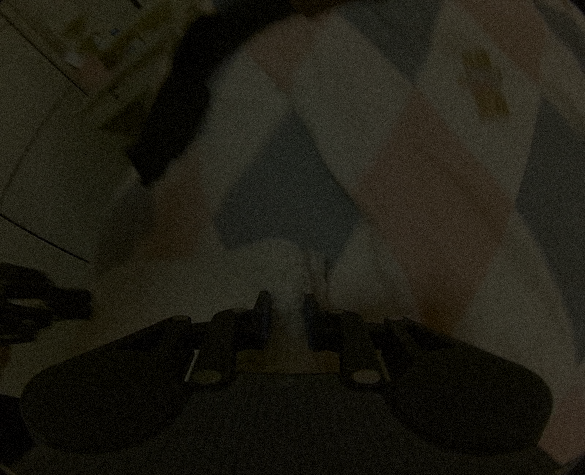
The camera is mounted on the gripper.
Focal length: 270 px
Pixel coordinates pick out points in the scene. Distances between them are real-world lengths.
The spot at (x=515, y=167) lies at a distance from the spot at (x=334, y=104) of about 17.2 cm.
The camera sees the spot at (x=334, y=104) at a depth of 23.4 cm.
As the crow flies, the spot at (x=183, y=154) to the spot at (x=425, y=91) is 31.5 cm.
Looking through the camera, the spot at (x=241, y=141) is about 28.6 cm away.
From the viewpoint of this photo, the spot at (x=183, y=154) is 35.4 cm away.
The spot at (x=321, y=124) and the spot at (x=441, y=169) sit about 11.4 cm from each other.
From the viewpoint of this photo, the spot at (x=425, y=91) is 21.0 cm away.
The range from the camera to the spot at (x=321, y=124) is 23.6 cm.
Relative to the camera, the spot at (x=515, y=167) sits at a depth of 15.8 cm.
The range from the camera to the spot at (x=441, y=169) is 19.2 cm.
